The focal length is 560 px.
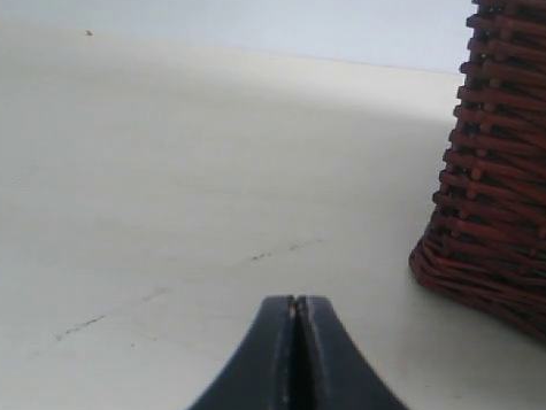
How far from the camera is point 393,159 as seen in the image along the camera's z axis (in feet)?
1.539

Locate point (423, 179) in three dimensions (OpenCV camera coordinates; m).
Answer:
(0.119, -0.020, 0.442)

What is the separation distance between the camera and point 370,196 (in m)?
0.416

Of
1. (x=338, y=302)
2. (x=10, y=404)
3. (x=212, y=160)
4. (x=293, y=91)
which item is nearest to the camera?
(x=10, y=404)

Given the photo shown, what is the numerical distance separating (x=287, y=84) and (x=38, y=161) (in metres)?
0.260

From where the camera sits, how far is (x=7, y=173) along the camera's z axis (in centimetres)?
39.6

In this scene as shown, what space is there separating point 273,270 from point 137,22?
43.9 cm

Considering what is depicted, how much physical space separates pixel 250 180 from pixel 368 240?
10.4cm

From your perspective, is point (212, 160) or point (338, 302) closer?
point (338, 302)

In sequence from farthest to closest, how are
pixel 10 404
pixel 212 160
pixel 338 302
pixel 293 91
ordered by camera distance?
pixel 293 91, pixel 212 160, pixel 338 302, pixel 10 404

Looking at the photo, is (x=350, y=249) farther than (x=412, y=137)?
No

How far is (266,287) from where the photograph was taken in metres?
0.319

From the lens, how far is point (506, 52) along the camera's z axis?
25.0cm

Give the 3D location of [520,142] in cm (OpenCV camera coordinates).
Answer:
(11.7, -2.9, 26.3)

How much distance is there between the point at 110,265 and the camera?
323 millimetres

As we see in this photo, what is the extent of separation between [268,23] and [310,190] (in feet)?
1.006

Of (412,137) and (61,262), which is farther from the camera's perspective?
(412,137)

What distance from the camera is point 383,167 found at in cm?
45.7

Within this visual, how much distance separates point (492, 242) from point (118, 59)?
0.438 m

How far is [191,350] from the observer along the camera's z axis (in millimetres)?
277

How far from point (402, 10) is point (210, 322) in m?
0.474

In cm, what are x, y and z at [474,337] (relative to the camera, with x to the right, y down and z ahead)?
(10.6, 7.0, 29.8)

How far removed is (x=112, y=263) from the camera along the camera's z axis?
0.325 metres
